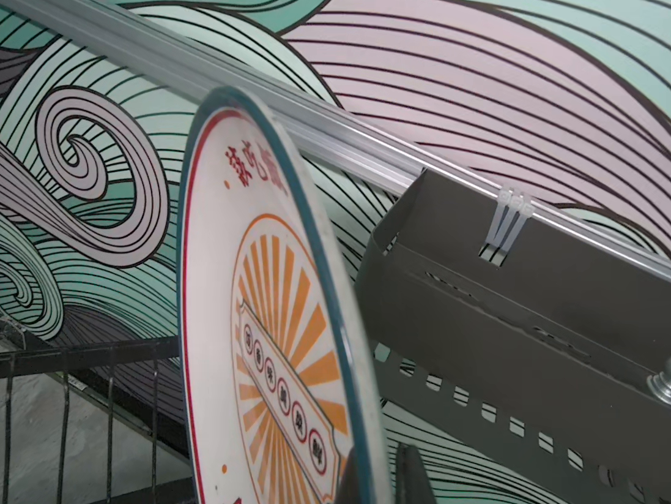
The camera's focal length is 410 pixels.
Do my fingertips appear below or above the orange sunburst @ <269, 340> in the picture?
In the picture, the fingertips are below the orange sunburst @ <269, 340>.
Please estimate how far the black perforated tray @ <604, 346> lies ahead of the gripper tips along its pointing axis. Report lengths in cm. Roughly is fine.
Around 15cm to go.
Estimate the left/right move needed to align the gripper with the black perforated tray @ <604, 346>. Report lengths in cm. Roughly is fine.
From here, 14cm right.
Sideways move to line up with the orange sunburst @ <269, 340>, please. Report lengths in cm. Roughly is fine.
Estimate: 4cm left.
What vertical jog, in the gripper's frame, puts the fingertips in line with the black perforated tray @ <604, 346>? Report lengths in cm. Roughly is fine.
The gripper should go 9cm down.
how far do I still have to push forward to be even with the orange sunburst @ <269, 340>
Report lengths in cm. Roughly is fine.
Roughly 6cm ahead of the tips.
